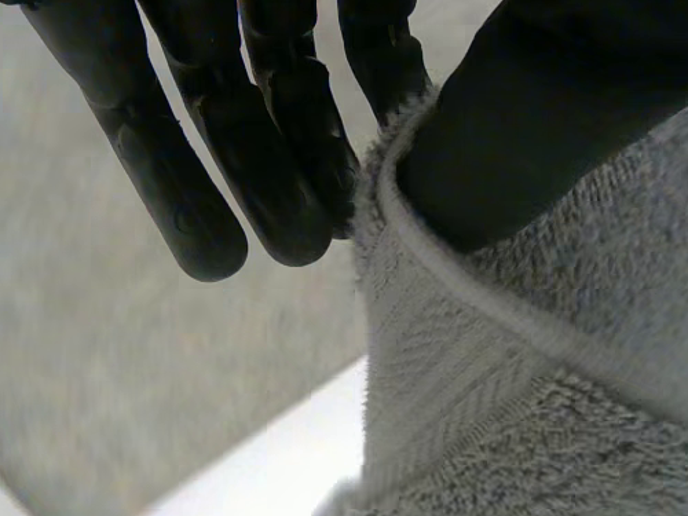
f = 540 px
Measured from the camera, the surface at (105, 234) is 24.3 inches away.
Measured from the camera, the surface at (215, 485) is 24.1 inches away.
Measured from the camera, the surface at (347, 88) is 26.4 inches away.
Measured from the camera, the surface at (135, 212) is 24.5 inches away.
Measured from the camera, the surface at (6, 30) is 22.9 inches away.
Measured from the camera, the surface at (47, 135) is 23.5 inches away.
